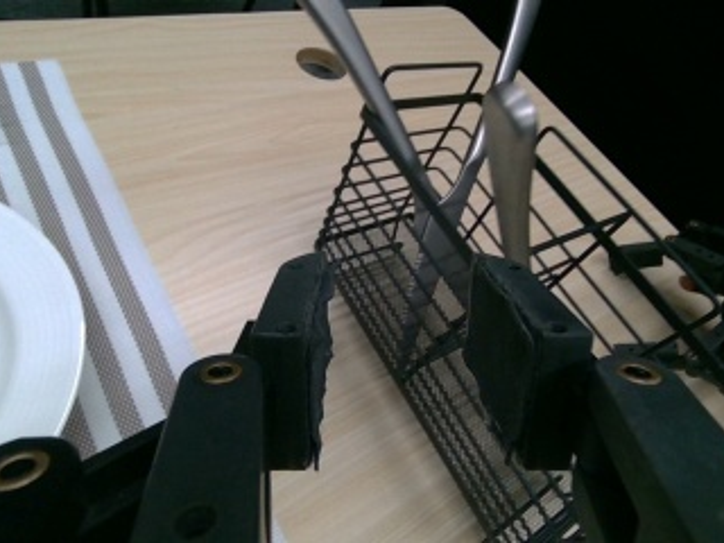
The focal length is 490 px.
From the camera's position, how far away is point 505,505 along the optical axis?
0.266 meters

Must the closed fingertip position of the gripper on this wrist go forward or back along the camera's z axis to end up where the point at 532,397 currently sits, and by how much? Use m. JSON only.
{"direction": "back", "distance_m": 0.036}

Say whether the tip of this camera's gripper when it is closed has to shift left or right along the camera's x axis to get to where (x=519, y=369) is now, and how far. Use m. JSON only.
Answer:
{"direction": "right", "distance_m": 0.017}

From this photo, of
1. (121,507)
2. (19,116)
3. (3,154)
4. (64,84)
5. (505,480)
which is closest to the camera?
(121,507)

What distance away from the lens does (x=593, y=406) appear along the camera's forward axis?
0.233 feet

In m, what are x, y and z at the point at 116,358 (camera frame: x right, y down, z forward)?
(-0.130, 0.046, 0.258)

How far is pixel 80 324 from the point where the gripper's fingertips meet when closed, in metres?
0.182

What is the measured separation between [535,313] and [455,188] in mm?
179

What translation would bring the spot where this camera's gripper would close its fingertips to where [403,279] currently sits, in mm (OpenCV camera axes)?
(20, -2, 227)

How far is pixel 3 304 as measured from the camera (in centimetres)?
23.2

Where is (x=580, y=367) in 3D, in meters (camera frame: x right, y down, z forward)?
(0.034, 0.015, 0.076)

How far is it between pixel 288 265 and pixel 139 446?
0.045 metres

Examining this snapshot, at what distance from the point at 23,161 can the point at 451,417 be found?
12.16 inches

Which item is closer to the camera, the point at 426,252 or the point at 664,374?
the point at 664,374

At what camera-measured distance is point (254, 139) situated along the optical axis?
14.89 inches

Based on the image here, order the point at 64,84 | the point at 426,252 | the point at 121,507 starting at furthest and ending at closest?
the point at 64,84
the point at 426,252
the point at 121,507

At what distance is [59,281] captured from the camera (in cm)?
23.7

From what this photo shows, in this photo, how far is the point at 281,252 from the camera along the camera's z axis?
0.327 meters

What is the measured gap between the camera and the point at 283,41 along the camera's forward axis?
462 mm

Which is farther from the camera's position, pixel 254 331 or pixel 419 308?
pixel 419 308

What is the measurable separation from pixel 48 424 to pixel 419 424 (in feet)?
0.611

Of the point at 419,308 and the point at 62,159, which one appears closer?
the point at 419,308

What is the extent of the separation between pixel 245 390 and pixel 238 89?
0.388 m

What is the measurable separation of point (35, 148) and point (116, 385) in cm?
17.5

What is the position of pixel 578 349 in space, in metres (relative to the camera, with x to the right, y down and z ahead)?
(0.033, 0.012, 0.075)

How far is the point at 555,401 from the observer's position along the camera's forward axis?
0.078 m

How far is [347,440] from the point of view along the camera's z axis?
0.270 metres
